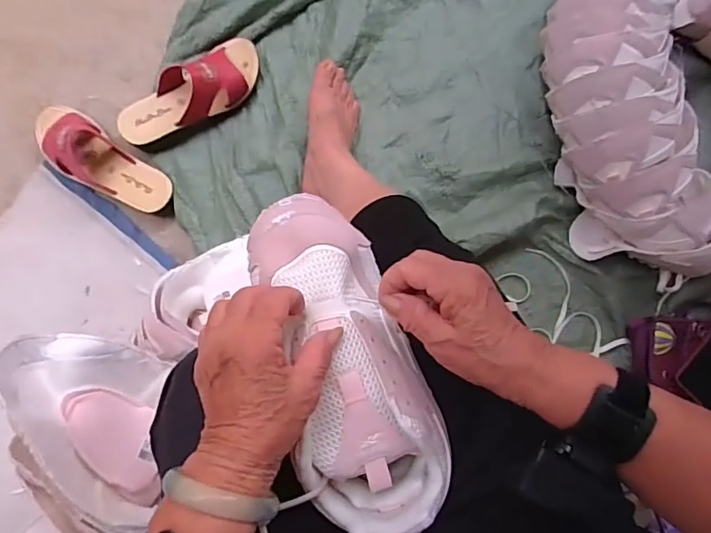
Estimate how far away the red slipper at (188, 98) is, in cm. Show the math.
Edges: (117, 124), (259, 62)
True span parallel to the image plane ≈ 22.8 cm
Apparent span = √((259 - 117)² + (124 - 62)²) = 155 px
Focal length ≈ 500 px
Distance from the camera = focal length × true span / apparent span = 500 × 22.8 / 155 = 73.5 cm
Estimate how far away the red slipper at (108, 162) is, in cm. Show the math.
Edges: (36, 121), (171, 202)
True span parallel to the image plane ≈ 22.7 cm
Apparent span = √((171 - 36)² + (202 - 121)²) = 157 px
Distance from the camera = focal length × true span / apparent span = 500 × 22.7 / 157 = 72.3 cm
